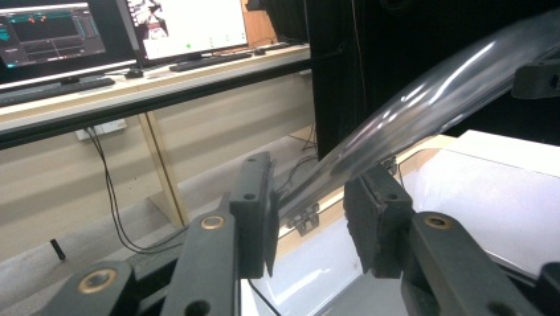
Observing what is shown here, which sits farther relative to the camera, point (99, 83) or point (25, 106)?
point (99, 83)

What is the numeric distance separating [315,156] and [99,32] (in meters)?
1.421

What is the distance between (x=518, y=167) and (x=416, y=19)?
1.185 m

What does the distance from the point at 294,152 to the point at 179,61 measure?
99.7cm

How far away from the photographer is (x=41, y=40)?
1.208 meters

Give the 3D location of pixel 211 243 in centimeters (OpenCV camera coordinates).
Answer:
(-1.5, 1.9, 6.4)

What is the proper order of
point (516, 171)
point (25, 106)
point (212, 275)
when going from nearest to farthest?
1. point (212, 275)
2. point (516, 171)
3. point (25, 106)

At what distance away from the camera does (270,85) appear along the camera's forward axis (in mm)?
1583

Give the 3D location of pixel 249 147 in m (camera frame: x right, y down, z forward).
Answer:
(-0.172, -0.059, 1.630)

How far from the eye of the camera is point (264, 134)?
166.3 centimetres

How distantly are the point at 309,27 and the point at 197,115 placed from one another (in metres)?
0.646

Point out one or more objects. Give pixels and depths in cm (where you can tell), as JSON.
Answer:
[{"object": "wooden desk", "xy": [151, 93], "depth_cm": 93.0}, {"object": "lid", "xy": [422, 99]}]

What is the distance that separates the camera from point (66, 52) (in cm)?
126.7

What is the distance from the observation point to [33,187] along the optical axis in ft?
3.401

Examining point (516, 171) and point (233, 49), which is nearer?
point (516, 171)

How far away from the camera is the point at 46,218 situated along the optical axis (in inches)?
43.00

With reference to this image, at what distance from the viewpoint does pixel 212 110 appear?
55.77 inches

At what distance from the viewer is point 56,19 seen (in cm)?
121.3
